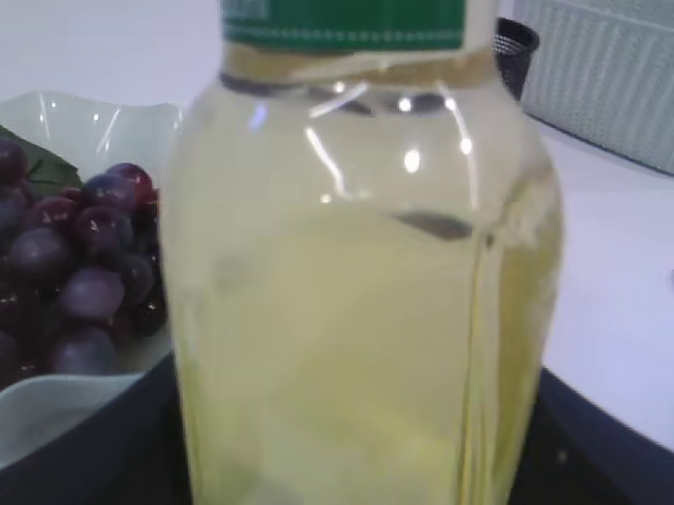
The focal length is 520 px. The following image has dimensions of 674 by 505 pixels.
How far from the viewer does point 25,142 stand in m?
0.231

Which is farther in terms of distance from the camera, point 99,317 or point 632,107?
point 632,107

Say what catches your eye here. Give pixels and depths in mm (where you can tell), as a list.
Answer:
- grapes (73, 274): 167 mm
- bottle (359, 284)

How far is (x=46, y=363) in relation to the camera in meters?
0.163

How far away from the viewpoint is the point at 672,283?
26.5cm

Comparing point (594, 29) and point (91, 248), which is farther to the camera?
point (594, 29)

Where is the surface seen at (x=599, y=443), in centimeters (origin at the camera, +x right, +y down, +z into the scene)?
(3.8, 3.0, 7.6)

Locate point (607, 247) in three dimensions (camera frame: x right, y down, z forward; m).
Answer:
(0.149, 0.007, 0.288)

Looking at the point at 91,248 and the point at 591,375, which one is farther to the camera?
the point at 591,375

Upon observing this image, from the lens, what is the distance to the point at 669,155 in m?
0.345

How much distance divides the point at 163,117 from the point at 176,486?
218 mm

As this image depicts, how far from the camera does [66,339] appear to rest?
0.537 feet

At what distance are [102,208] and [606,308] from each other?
22.4cm

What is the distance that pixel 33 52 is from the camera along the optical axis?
0.492 metres

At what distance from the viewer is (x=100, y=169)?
0.889 feet

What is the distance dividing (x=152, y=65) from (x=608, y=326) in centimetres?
43.1

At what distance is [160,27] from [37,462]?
0.595 meters

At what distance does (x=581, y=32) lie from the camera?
0.356 metres
